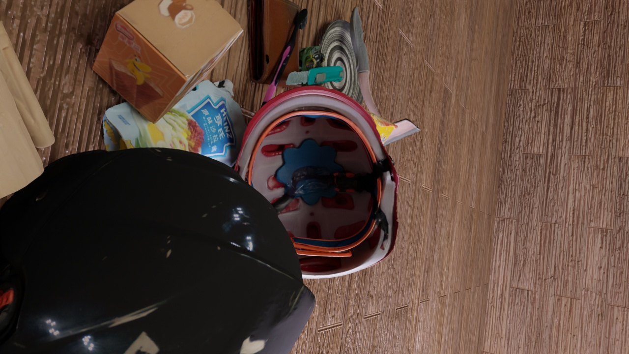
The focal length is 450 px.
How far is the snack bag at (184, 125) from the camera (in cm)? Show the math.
Edges: (105, 111), (245, 129)
Actual size across the view ≈ 16.0 cm
Apparent size = √((245 - 105)² + (129 - 111)²) = 141 px
Distance from the camera = focal length · actual size / apparent size = 450 · 16.0 / 141 = 51.1 cm
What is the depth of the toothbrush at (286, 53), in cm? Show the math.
Edges: (304, 8), (268, 100)
Actual size across the view ≈ 13.7 cm
Apparent size = √((304 - 268)² + (100 - 8)²) = 99 px
Distance from the camera = focal length · actual size / apparent size = 450 · 13.7 / 99 = 62.3 cm
